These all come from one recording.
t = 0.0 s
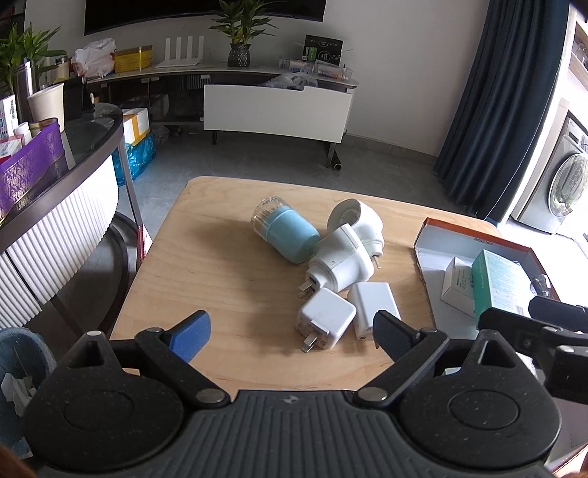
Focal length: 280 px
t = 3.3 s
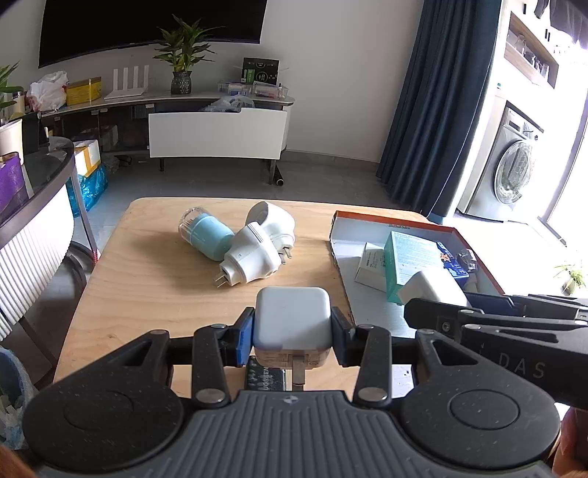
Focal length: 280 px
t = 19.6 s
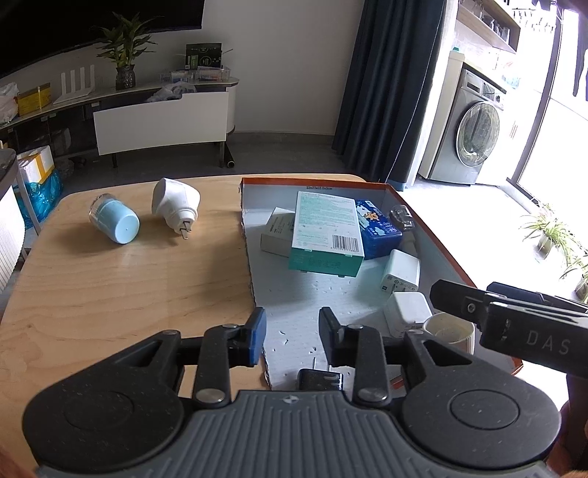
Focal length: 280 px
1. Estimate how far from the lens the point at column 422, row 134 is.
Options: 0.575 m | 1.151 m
1.151 m
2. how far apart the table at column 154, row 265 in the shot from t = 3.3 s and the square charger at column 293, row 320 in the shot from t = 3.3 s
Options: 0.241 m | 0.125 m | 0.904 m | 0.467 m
0.241 m
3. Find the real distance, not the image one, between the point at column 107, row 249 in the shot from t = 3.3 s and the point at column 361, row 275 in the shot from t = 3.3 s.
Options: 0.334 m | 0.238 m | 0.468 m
0.334 m
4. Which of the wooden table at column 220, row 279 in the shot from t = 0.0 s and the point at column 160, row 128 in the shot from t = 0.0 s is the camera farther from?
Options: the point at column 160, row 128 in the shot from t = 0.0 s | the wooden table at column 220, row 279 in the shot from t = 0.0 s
the point at column 160, row 128 in the shot from t = 0.0 s
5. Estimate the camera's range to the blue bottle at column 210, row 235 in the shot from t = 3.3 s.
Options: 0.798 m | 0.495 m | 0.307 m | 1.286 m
0.307 m
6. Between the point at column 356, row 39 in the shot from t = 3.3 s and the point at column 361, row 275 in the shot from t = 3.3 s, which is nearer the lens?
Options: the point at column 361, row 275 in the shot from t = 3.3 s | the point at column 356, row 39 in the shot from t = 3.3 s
the point at column 361, row 275 in the shot from t = 3.3 s
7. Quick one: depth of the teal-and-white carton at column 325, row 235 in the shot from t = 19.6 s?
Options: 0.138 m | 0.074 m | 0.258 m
0.258 m
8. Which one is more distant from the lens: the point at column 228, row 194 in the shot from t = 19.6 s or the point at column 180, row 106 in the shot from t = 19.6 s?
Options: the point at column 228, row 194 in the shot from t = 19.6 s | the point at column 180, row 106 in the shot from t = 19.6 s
the point at column 180, row 106 in the shot from t = 19.6 s
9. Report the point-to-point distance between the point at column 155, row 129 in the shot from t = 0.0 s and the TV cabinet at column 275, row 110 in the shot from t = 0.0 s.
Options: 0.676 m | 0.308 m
0.676 m
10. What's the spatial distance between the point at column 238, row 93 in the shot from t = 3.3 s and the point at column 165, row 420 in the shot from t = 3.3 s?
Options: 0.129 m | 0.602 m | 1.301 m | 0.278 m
1.301 m
